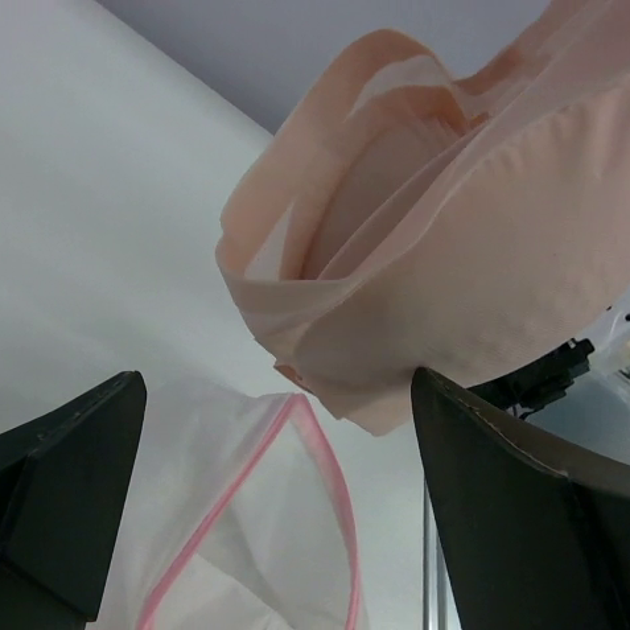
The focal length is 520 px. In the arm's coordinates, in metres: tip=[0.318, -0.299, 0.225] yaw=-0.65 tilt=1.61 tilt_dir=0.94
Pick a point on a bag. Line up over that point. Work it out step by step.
Bag: at (237, 542)
Spot straight below the gripper: (86, 571)
Offset right in the picture ≈ 0.087 m
Offset up in the picture ≈ 0.030 m
Picture right, in the arm's axes = (cos(yaw), sin(yaw)) = (cos(-0.65), sin(-0.65)) = (0.796, -0.605)
Picture up, in the arm's axes = (-sin(yaw), cos(yaw)) = (0.605, 0.796)
Move = offset right × picture right + offset up × picture up = 0.087 × (0.796, -0.605) + 0.030 × (0.605, 0.796) = (0.087, -0.029) m
New position = tip + move = (0.318, -0.299) + (0.087, -0.029) = (0.405, -0.328) m
Length of the move = √(0.087² + (-0.029)²) = 0.092 m
Lined up to begin with (within 0.02 m)? 0.092 ≥ 0.02, so no
